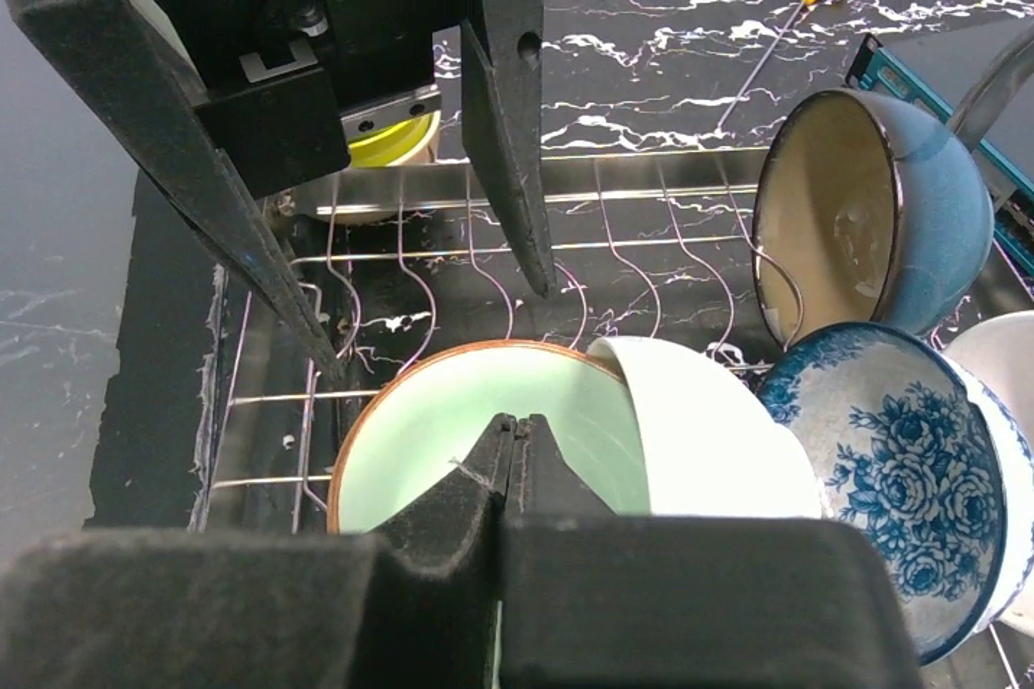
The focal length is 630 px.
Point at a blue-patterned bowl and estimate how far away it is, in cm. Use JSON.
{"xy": [865, 392], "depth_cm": 25.7}
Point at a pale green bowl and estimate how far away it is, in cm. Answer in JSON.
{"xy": [519, 378], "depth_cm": 22.3}
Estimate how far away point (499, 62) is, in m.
0.181
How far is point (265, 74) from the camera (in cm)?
17.9
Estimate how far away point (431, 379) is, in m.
0.218
